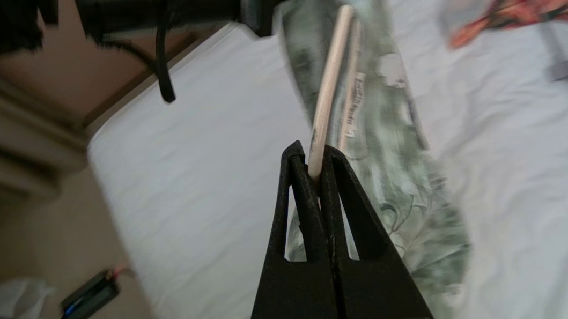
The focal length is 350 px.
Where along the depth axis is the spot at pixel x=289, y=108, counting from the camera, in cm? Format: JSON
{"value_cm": 73}
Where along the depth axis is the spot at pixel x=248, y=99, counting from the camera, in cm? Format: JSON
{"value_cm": 76}
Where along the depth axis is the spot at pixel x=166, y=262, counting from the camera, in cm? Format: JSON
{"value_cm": 68}
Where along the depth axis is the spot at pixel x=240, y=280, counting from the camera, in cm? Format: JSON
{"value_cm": 62}
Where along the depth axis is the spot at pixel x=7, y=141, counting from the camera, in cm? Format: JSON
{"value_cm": 131}
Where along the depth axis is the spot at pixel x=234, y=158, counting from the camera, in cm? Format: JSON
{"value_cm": 72}
